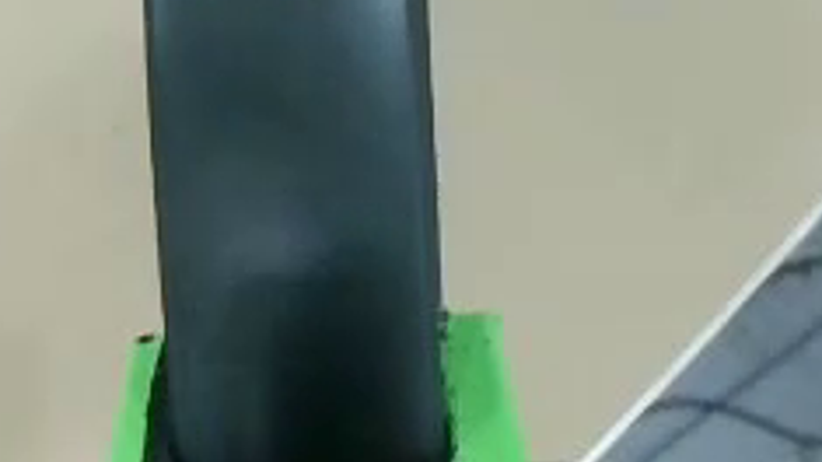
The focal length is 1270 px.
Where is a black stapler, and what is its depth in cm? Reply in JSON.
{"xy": [288, 253], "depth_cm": 12.8}
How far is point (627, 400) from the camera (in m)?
0.406
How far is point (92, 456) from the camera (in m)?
0.403
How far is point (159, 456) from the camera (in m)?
0.132
